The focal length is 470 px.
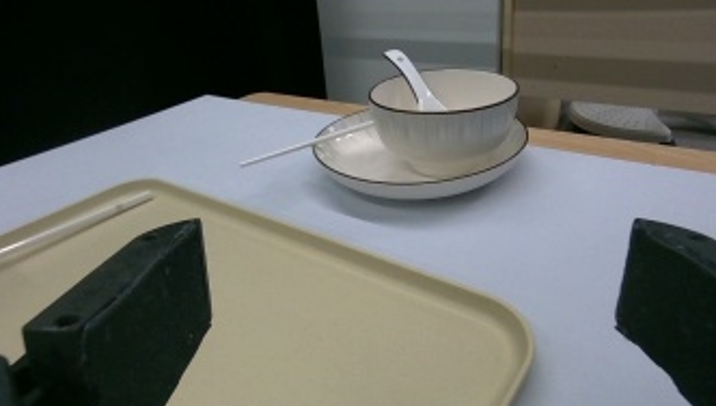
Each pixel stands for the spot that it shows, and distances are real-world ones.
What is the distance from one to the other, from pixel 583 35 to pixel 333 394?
4.347 ft

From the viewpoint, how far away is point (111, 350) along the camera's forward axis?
65 millimetres

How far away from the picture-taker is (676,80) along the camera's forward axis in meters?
1.166

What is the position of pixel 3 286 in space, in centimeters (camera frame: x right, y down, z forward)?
(-23.7, 5.6, 31.8)

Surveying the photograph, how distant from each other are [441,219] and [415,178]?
2.16 inches

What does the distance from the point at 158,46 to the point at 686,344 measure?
1469 mm

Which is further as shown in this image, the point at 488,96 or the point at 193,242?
the point at 488,96

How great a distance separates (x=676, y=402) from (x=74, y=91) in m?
1.350

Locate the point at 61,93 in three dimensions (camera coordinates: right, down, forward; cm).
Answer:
(-72.2, -26.6, 116.3)

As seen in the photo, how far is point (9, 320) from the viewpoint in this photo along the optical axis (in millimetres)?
285

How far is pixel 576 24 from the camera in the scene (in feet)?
4.092

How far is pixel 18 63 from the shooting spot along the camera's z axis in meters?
1.083

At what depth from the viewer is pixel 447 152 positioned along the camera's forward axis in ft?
1.108

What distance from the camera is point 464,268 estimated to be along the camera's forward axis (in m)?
0.281

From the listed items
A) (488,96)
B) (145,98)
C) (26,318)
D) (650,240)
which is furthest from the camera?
(145,98)

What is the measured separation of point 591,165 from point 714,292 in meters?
0.338

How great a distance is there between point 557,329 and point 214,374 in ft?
0.559

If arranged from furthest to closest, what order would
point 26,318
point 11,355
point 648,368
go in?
point 26,318 > point 11,355 > point 648,368

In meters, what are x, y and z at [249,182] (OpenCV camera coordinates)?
(-0.098, -0.018, 0.429)

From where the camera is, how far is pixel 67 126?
1.188 metres

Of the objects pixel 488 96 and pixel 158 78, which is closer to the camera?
pixel 488 96

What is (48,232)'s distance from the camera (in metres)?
0.364
